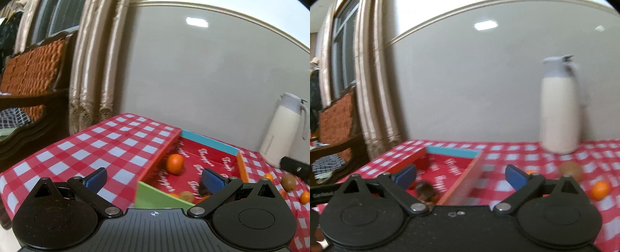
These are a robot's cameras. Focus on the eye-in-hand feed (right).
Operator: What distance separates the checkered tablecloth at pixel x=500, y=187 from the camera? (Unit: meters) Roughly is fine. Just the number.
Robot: 0.27
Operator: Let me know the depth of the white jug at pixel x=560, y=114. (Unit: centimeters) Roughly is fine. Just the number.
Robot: 30
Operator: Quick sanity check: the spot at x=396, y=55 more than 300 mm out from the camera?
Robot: yes
